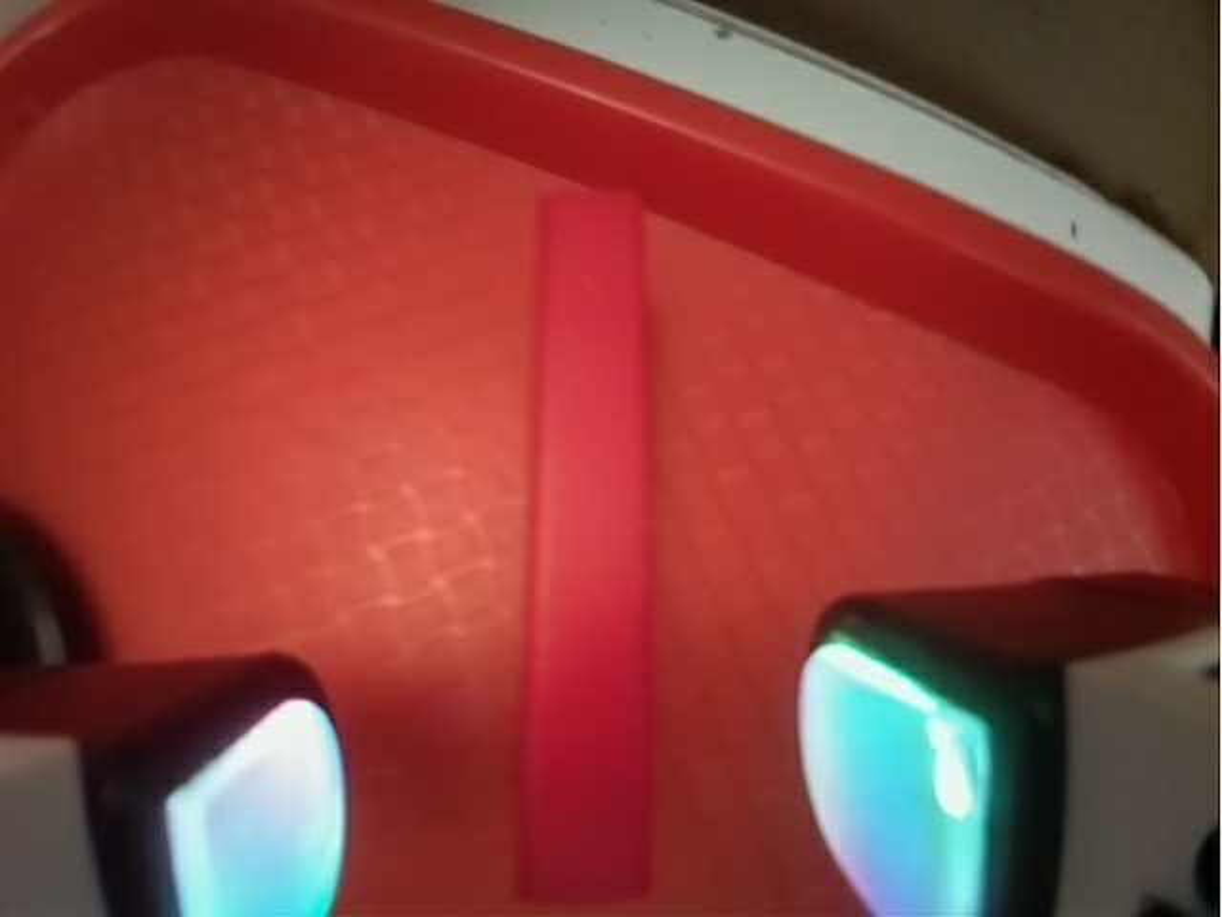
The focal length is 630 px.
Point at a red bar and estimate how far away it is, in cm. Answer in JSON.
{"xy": [583, 543], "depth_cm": 8.2}
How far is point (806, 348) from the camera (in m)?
0.12
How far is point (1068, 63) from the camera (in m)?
0.12
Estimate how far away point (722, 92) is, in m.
0.14
